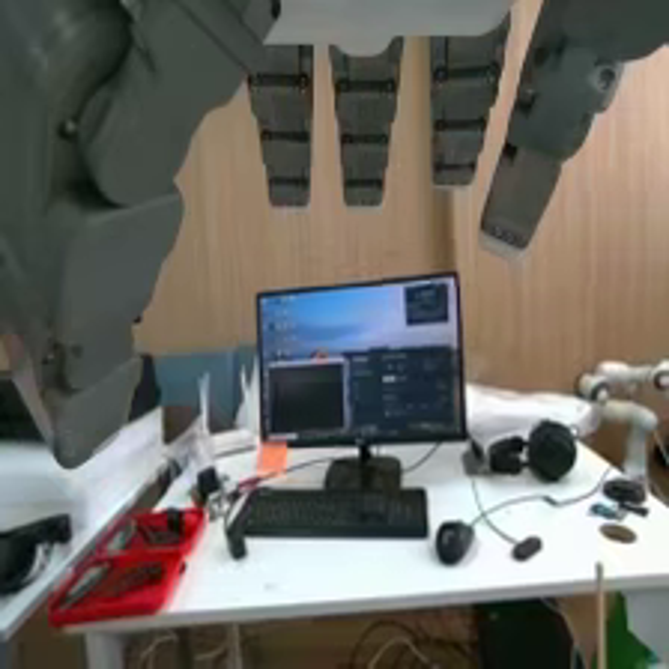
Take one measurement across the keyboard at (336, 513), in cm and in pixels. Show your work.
Actual size ≈ 43.4 cm
Edges: (240, 511), (425, 515)
Size in pixels = √((425 - 240)² + (515 - 511)²) = 185 px
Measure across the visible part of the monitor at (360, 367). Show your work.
Actual size ≈ 53.0 cm
Edges: (262, 371), (462, 363)
Size in pixels = √((462 - 262)² + (371 - 363)²) = 200 px
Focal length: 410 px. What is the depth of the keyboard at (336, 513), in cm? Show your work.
Distance = focal length × actual size / size in pixels = 410 × 43.4 / 185 = 96.2 cm
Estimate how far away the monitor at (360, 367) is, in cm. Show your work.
Distance = focal length × actual size / size in pixels = 410 × 53.0 / 200 = 108.7 cm
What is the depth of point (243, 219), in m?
2.739
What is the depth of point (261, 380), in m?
1.127
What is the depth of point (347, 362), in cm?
108.7
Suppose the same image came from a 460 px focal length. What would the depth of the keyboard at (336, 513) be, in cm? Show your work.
Distance = focal length × actual size / size in pixels = 460 × 43.4 / 185 = 107.9 cm
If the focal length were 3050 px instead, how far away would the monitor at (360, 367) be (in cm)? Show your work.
Distance = focal length × actual size / size in pixels = 3050 × 53.0 / 200 = 808.2 cm
